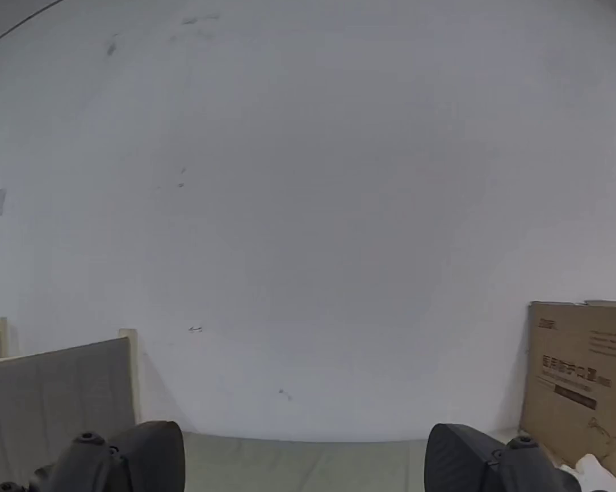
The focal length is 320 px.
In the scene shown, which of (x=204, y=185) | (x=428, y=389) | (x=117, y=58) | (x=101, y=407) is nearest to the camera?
(x=101, y=407)

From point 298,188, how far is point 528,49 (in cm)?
139.9

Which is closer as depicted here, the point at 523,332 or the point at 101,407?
the point at 101,407

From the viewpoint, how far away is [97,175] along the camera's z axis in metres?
1.231

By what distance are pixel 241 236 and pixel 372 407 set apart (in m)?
0.770

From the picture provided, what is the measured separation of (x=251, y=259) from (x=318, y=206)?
0.304 meters

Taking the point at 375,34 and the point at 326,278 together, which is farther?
the point at 375,34

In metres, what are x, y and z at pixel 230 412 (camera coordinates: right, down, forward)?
(-0.287, 0.603, 1.048)

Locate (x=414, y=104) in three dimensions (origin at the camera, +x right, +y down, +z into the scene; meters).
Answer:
(0.421, -0.577, 1.179)

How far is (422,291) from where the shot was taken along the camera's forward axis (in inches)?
42.28

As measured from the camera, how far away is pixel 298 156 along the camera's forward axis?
1.173 m

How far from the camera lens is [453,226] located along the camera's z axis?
1.099m

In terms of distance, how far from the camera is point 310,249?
112.0 cm

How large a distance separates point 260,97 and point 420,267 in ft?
2.959

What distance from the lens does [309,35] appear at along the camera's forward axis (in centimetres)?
126.1

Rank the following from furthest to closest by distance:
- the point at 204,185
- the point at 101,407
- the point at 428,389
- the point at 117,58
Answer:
the point at 117,58 > the point at 204,185 > the point at 428,389 > the point at 101,407

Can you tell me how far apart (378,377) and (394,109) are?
101.1cm

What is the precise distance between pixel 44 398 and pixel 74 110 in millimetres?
1419

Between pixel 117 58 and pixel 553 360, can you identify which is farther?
pixel 117 58

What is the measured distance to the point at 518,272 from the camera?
1058mm

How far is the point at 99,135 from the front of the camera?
126.4 centimetres

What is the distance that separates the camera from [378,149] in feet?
3.798

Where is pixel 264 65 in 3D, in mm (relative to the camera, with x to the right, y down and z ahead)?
(-180, -778, 1249)
